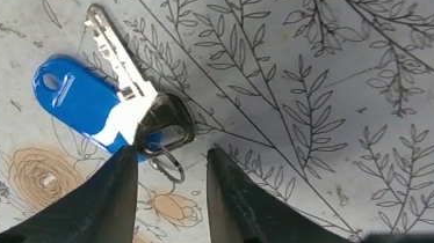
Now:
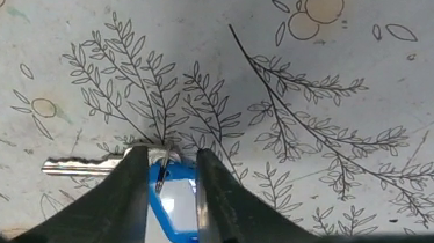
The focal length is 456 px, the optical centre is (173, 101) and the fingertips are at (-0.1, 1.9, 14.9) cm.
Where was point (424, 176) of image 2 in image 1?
out of view
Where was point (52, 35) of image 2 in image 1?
out of view
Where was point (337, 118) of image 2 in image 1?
out of view
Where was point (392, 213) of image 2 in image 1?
out of view
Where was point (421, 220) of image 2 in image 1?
out of view
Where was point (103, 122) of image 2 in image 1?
[112, 1]
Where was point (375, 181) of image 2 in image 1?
out of view
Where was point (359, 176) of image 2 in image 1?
[420, 77]
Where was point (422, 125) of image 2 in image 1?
out of view
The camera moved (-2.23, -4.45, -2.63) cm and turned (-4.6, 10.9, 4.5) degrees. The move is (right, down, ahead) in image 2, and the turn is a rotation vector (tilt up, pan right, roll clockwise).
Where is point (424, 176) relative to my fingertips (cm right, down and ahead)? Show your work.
Match in image 1: out of view, so can't triangulate
Depth by eye ~ 14.6 cm
Right of the camera = (x - centre x) * depth / focal length = (424 - 173) * 14.6 / 456 = 8.0 cm
Down from the camera = (y - centre y) * depth / focal length = (176 - 101) * 14.6 / 456 = 2.4 cm
From the fingertips = (right, down, depth) - fingertips = (8.0, 2.4, 14.6) - (-0.1, 1.9, 14.9) = (8.1, 0.5, -0.3) cm
Between the fingers? no
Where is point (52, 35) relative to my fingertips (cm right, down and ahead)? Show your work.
Match in image 1: out of view, so can't triangulate
Depth by eye ~ 13.5 cm
Right of the camera = (x - centre x) * depth / focal length = (52 - 173) * 13.5 / 456 = -3.6 cm
Down from the camera = (y - centre y) * depth / focal length = (35 - 101) * 13.5 / 456 = -2.0 cm
From the fingertips = (right, down, depth) - fingertips = (-3.6, -2.0, 13.5) - (-0.1, 1.9, 14.9) = (-3.5, -3.9, -1.4) cm
Between the fingers? no
